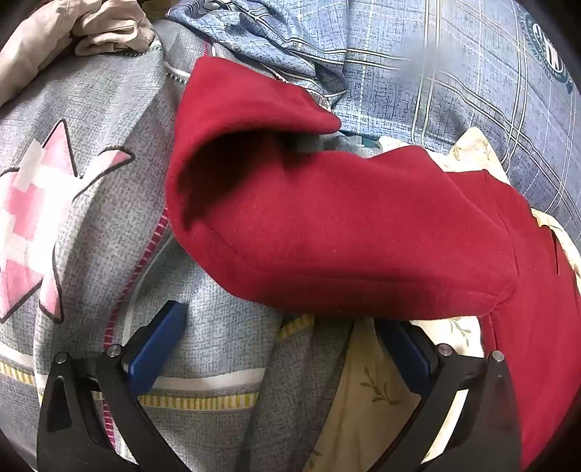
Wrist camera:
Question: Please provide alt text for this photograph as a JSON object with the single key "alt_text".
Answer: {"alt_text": "A gripper with blue-padded black fingers above a pile of red, grey, denim and cream fabrics."}

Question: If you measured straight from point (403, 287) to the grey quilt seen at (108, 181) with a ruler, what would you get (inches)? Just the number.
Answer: 4.7

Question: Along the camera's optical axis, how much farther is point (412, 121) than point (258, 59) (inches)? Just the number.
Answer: 1.7

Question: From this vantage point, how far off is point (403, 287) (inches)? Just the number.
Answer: 2.9

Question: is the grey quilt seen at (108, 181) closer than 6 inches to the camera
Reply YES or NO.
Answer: YES

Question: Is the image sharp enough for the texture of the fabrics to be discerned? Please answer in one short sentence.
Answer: Yes, the weave and stitching of the fabrics are clearly visible.

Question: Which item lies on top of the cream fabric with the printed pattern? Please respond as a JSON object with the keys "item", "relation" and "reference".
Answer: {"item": "red cloth", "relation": "on top of", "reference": "cream patterned fabric"}

